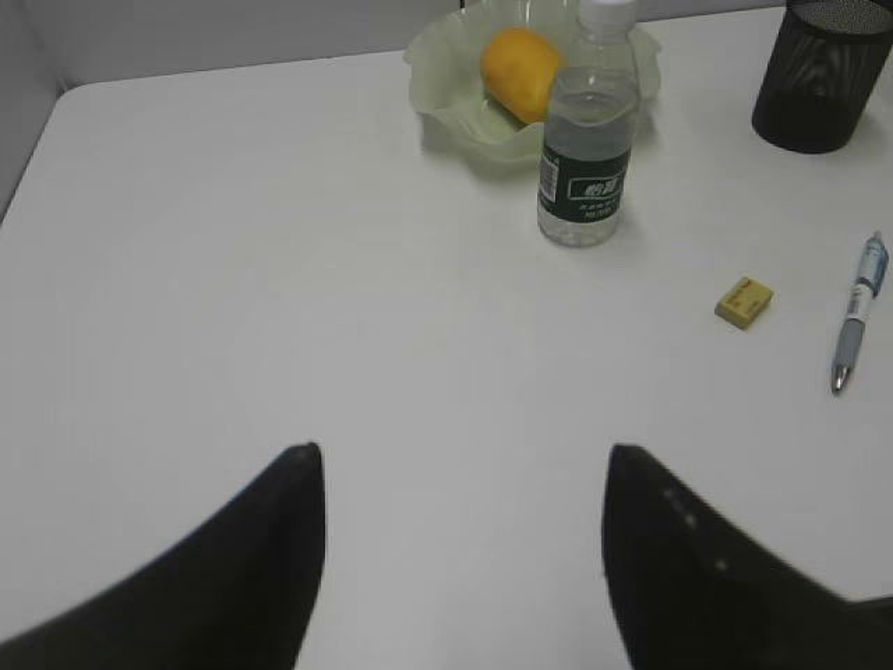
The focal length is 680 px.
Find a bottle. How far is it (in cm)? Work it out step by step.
Pixel: (593, 98)
Edge pixels: (547, 114), (633, 128)
Size in the image = √((633 − 547)² + (128 − 114)²) = 87 px
Real size ≈ 5.5 cm
Depth = focal length × real size ÷ size in the image = 680 × 5.5 ÷ 87 = 43.0 cm
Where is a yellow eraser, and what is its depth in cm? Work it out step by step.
Pixel: (748, 299)
Edge pixels: (728, 320), (759, 284)
Size in the image = √((759 − 728)² + (320 − 284)²) = 48 px
Real size ≈ 3.3 cm
Depth = focal length × real size ÷ size in the image = 680 × 3.3 ÷ 48 = 46.8 cm
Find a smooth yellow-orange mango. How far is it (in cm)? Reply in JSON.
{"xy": [519, 63], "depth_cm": 56.2}
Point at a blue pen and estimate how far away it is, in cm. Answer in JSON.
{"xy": [872, 264], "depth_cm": 45.9}
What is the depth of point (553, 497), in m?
0.373
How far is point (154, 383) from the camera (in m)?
0.436
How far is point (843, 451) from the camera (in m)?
0.383
